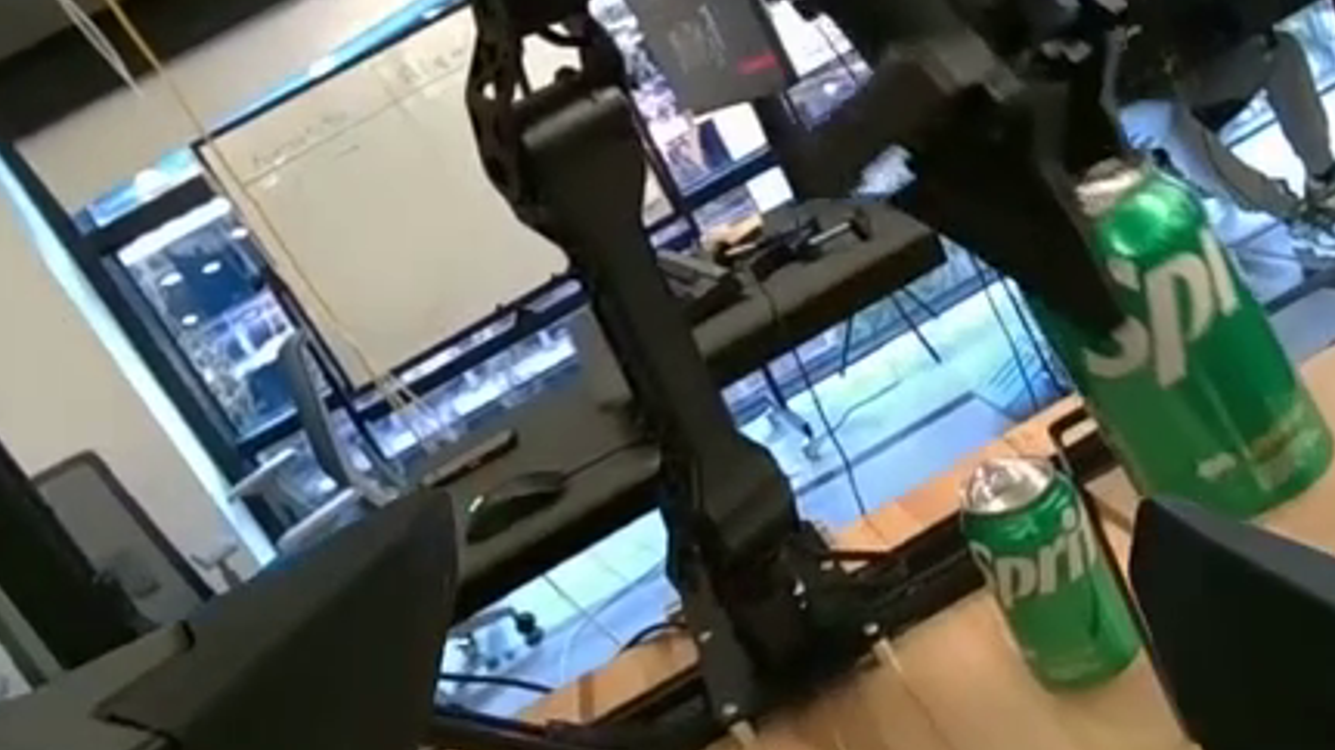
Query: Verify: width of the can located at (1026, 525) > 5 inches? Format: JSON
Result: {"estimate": false}
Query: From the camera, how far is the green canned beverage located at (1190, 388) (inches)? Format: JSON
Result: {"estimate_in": 12.6}
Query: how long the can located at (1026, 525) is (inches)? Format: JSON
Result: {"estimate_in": 5.3}
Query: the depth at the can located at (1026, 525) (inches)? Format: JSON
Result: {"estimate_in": 20.2}
